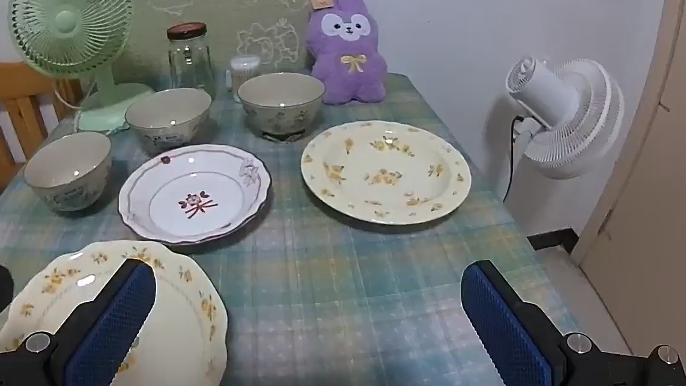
Question: Horizontal position check: is the green fan at (71, 4) right or left of the white floor fan at (572, 101) in the image?
Answer: left

Question: Horizontally in the photo, is the path from the purple plush toy to the white floor fan at (572, 101) to the right or to the left?
Answer: right

Question: As the camera sees it, how much left or right, up or down, and forward or back does the green fan at (71, 4) need to travel to get to the white plate at (378, 172)?
Answer: right: 430 mm; down: 239 mm; forward: 50 mm

Question: Vertical direction only, in the image: which way is the green fan at (71, 4) from the white floor fan at (572, 101), up or down?
Answer: up

Question: which way does the purple plush toy move in the image to get to the white plate at (378, 172), up or down?
Answer: down

Question: Thinking about the green fan at (71, 4), would the white floor fan at (572, 101) need to go farther away from the camera or closer to the camera to end up in the same spot?
Answer: closer

Question: To be at the green fan at (71, 4), must the purple plush toy go farther from the camera or closer to it?
Answer: closer

Question: Is the purple plush toy narrow enough for the jaws at an opening of 220 mm? Return a boolean.
Answer: true

